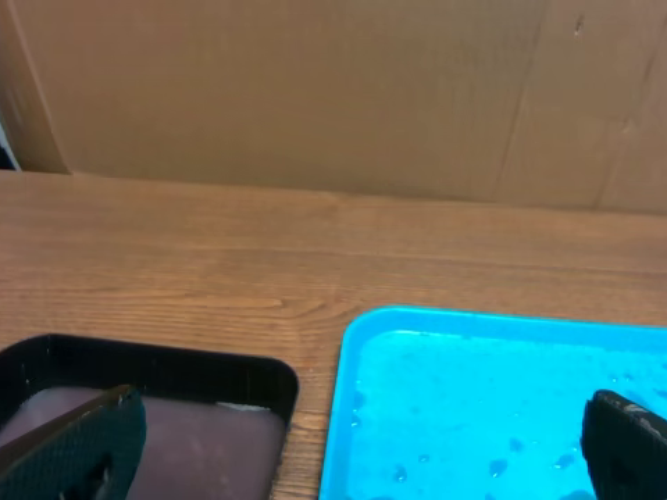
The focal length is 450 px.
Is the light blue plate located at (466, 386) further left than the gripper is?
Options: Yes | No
No
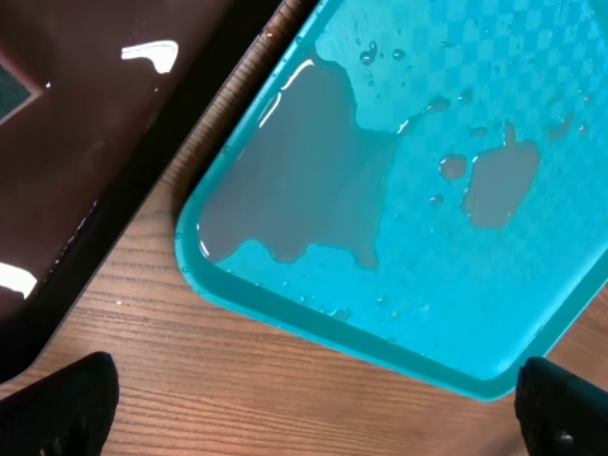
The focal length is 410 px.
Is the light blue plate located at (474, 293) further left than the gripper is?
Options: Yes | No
No
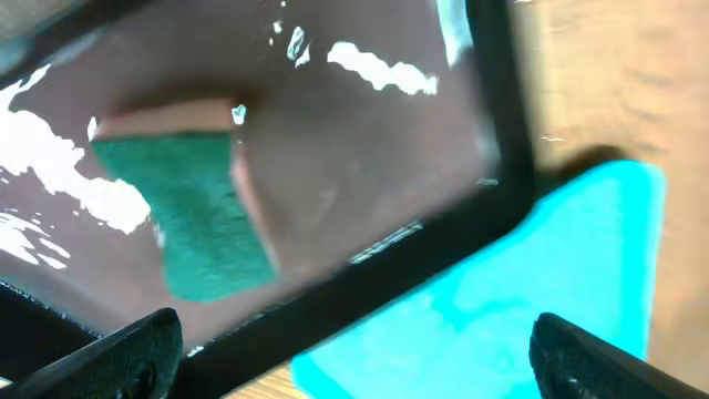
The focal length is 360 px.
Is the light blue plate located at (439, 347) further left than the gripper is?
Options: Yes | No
No
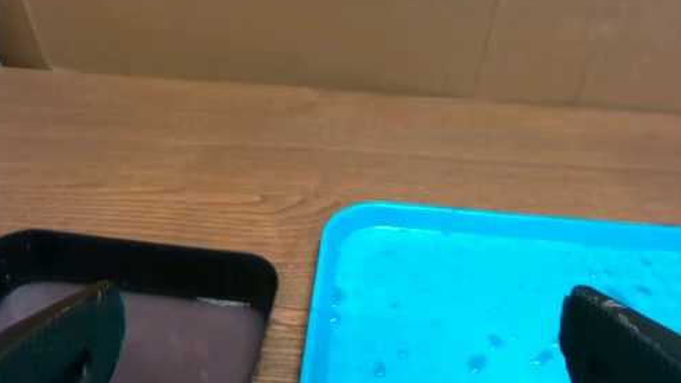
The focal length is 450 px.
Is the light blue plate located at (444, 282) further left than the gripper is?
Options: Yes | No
No
